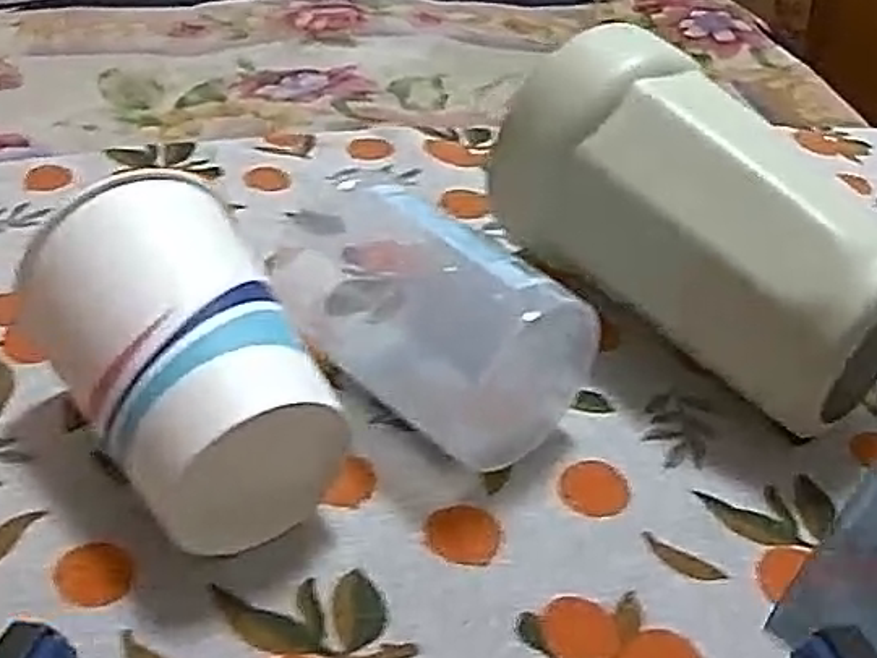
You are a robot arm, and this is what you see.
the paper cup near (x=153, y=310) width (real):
5.5 cm
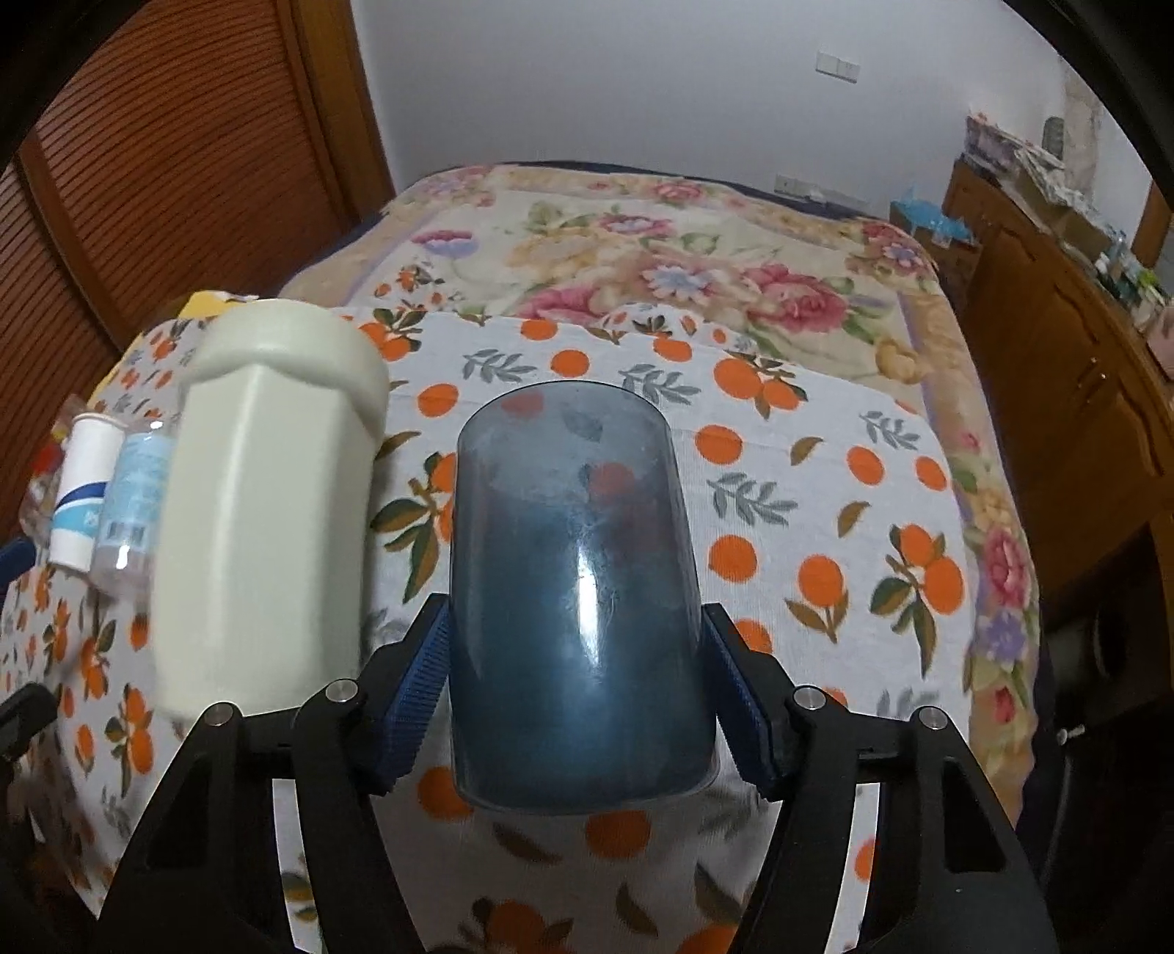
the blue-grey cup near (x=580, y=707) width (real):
5.8 cm
